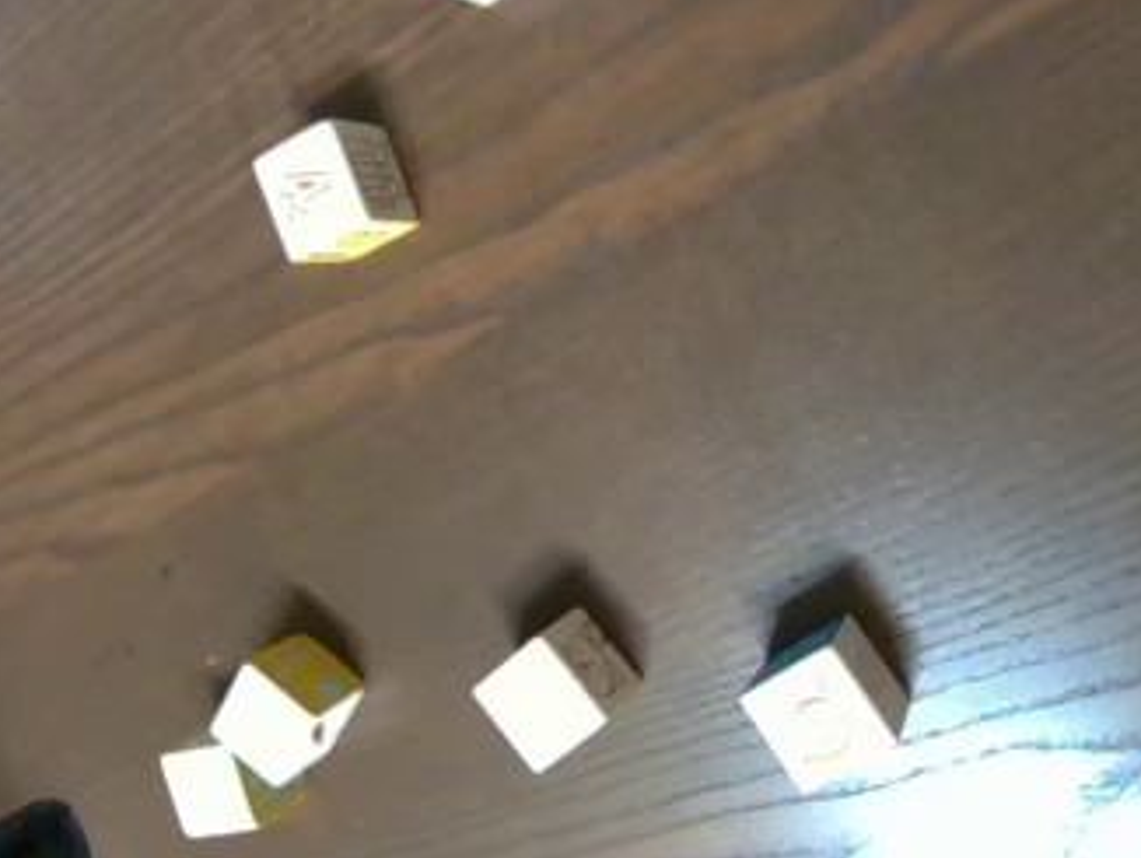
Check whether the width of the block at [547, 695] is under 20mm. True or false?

false

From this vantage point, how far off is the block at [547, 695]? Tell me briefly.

Relative to the camera, the block at [547, 695] sits at a depth of 317mm.

